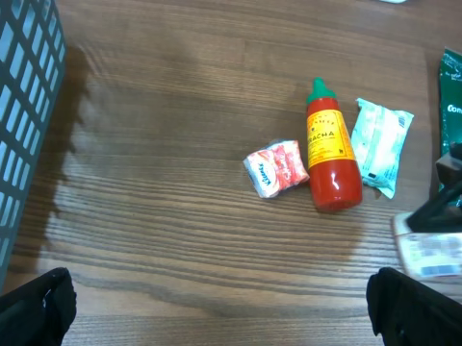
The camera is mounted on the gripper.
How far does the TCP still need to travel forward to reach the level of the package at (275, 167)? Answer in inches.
10.6
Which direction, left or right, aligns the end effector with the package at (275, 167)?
right
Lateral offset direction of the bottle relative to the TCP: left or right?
right
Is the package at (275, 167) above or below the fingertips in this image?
above
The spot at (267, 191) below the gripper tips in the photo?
no
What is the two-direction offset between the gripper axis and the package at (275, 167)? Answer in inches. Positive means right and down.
(2.4, 3.4)
